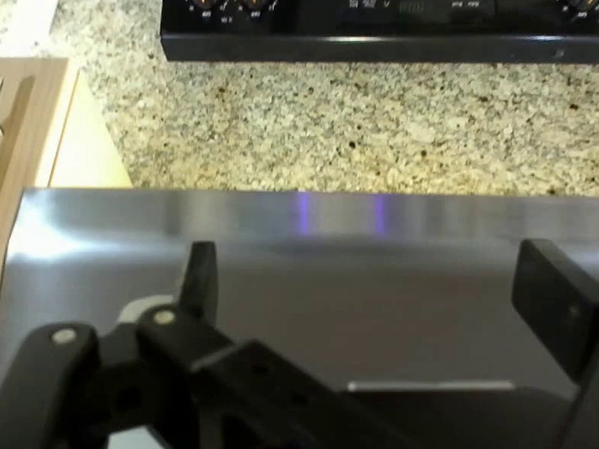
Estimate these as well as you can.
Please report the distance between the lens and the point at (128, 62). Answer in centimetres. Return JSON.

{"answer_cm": 89.0}

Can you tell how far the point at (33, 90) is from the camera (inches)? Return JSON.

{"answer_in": 19.2}

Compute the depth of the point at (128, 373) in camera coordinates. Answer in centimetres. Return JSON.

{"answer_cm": 11.0}

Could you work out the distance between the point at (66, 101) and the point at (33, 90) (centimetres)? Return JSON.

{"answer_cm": 2.9}

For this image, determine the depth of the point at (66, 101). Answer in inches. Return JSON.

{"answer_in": 19.6}

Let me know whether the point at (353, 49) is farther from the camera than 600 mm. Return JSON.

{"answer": true}

